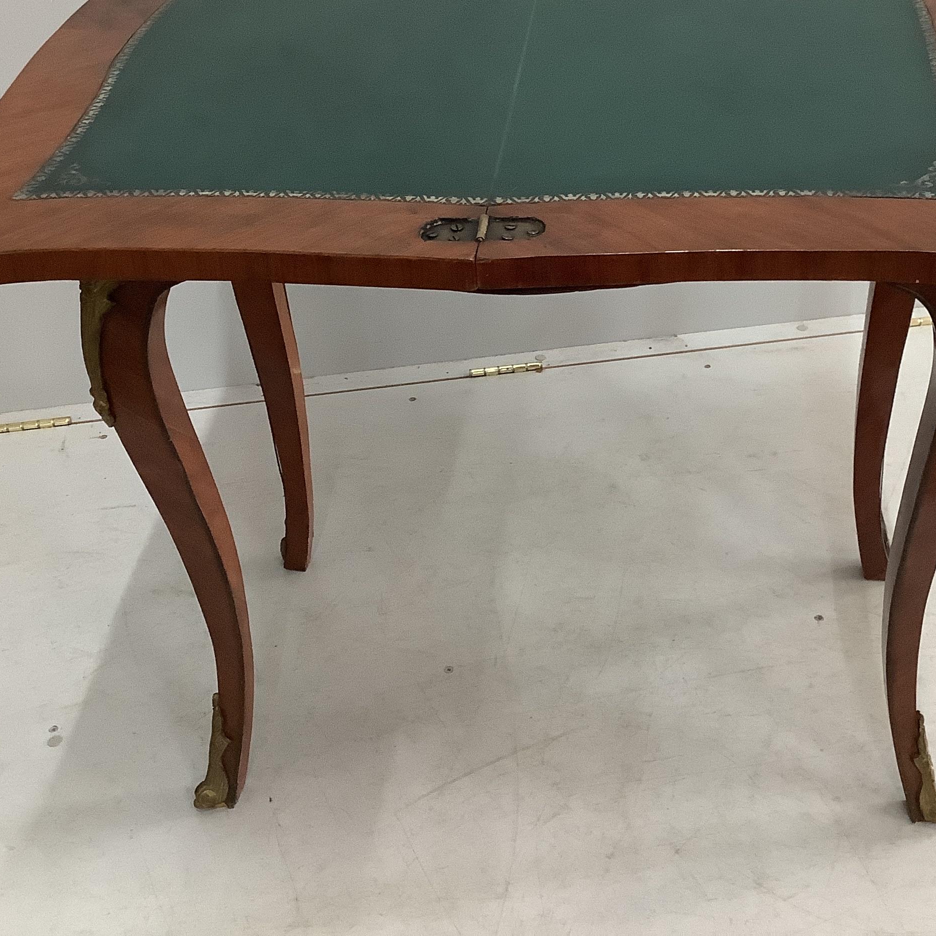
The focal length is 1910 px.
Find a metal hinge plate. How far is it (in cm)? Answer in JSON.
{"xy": [481, 228], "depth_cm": 127.4}
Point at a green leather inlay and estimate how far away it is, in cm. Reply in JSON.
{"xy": [528, 70], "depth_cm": 146.9}
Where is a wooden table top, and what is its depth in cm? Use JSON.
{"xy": [533, 112], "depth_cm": 141.0}
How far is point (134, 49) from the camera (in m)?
1.536
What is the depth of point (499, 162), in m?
1.350
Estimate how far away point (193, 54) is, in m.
1.523
